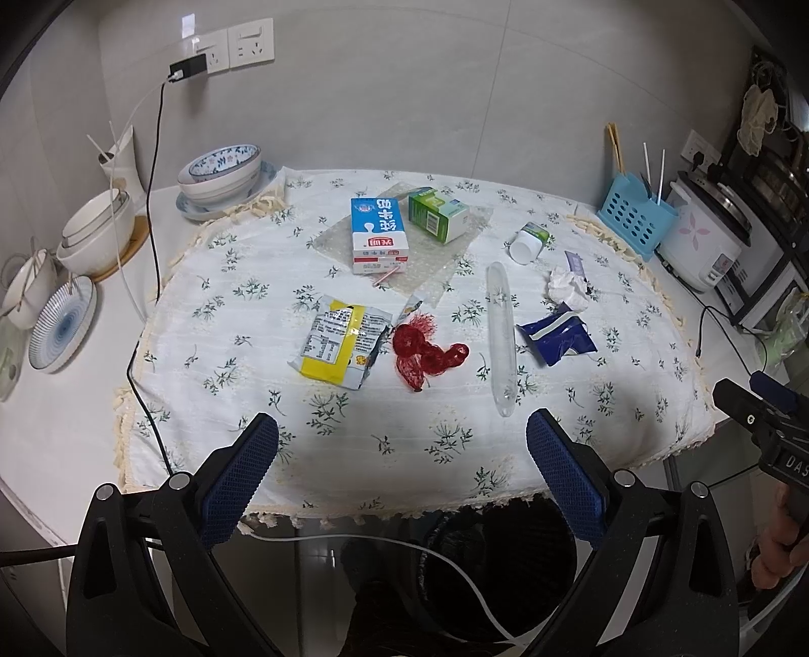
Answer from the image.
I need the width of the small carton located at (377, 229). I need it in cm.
6.3 cm.

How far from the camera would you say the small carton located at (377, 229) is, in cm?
36.5 cm.

